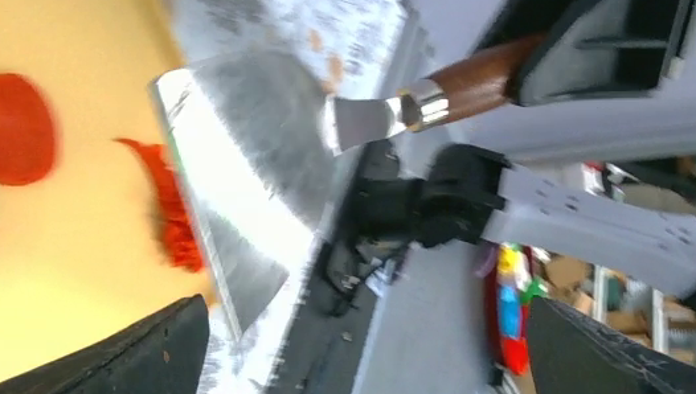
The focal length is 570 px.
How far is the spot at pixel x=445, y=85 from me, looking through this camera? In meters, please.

0.230 meters.

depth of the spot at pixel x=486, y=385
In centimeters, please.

Looks like 88.4 centimeters.

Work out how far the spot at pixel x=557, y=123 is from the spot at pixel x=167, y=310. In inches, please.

31.6 inches or so.

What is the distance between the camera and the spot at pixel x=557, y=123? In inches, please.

Somewhere near 32.9 inches.

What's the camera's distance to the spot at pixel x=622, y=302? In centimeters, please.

Its depth is about 387.6 centimeters.

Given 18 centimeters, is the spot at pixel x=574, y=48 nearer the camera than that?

no

